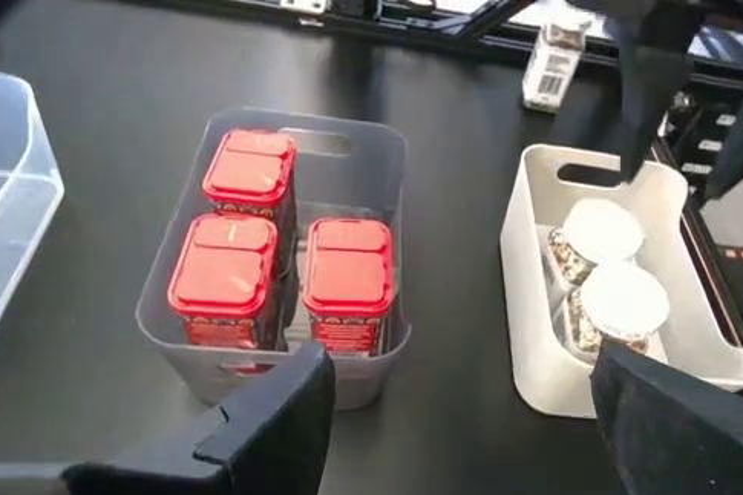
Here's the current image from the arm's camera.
**Question:** To tow the white cap at [621, 293] closer to the centre of the photo, which side of it should the rope be tied to, right or left?
**Answer:** left

**Question:** Suppose a toy car drives from the white-capped spice jar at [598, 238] straight to the photo's left side. Does it have to cross the middle of the photo?
**Answer:** yes

